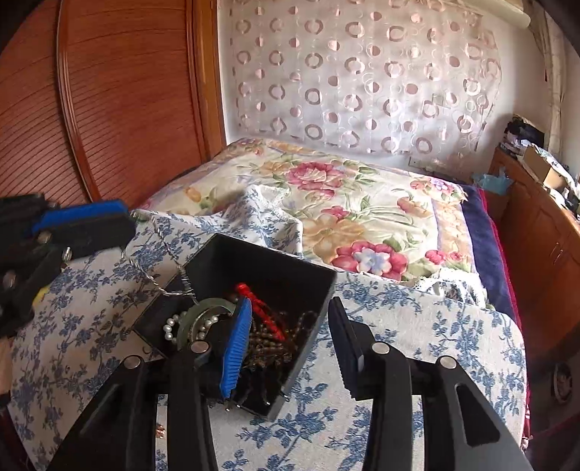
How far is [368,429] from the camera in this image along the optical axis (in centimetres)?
12.8

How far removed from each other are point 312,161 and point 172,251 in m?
1.002

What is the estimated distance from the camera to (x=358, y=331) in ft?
0.283

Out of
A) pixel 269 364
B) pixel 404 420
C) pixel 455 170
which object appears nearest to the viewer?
pixel 404 420

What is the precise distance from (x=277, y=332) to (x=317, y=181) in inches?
35.67

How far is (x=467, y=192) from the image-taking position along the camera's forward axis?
0.951 metres

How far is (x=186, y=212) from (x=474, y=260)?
104.8 cm

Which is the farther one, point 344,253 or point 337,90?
point 337,90

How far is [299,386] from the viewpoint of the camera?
0.536ft

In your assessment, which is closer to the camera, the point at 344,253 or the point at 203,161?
the point at 344,253

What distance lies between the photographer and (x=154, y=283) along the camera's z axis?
245mm

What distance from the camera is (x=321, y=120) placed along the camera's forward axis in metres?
1.771

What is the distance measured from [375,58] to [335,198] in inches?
52.50

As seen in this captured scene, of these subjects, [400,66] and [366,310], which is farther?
[400,66]

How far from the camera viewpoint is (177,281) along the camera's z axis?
0.187 meters

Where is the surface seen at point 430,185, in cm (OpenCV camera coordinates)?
(70.6, -25.9, 99.9)

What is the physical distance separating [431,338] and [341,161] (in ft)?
3.644

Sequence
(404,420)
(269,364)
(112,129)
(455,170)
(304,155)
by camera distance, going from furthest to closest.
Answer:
(455,170) → (304,155) → (112,129) → (269,364) → (404,420)

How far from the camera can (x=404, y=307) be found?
216 mm

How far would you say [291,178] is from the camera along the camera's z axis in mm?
1045

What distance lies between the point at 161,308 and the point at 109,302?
0.129 meters

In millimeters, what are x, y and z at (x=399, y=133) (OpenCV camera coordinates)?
(875, -830, 1595)

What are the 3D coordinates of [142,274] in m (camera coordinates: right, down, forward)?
(-0.194, 0.049, 0.257)
